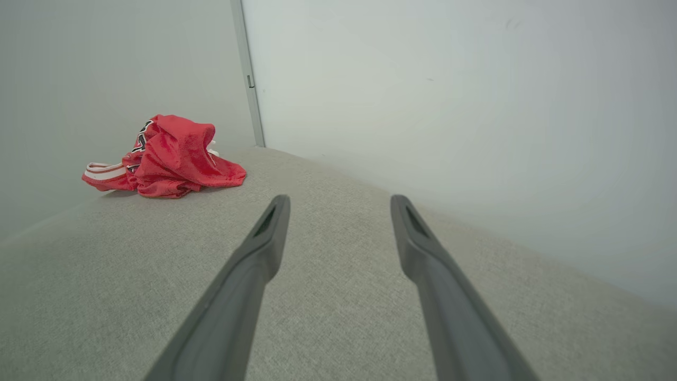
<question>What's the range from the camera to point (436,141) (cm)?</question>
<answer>49.8 centimetres or so.</answer>
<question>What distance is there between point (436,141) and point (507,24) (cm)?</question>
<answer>That's roughly 20.8 centimetres.</answer>
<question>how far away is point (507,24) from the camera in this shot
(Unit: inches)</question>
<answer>14.4 inches.</answer>
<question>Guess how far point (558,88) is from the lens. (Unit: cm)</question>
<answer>Point (558,88) sits about 35.5 centimetres away.</answer>
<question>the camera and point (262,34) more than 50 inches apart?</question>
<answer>Nope.</answer>
